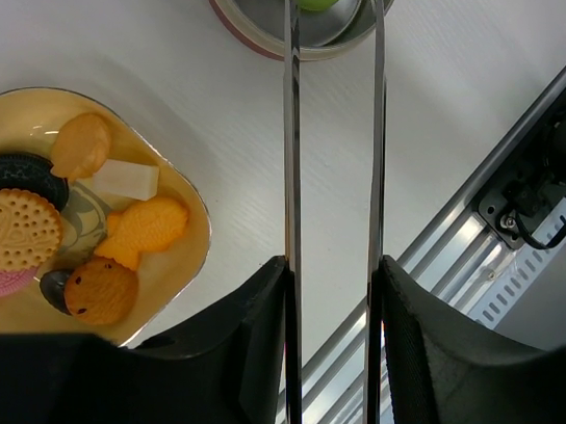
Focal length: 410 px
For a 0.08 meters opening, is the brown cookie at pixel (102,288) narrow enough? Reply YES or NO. YES.
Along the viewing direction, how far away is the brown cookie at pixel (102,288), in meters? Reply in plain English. Depth: 0.254 meters.
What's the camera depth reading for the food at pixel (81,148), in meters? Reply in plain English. The depth is 0.224 meters.
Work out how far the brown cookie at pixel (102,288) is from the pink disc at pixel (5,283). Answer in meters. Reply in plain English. They're about 0.052 meters apart.
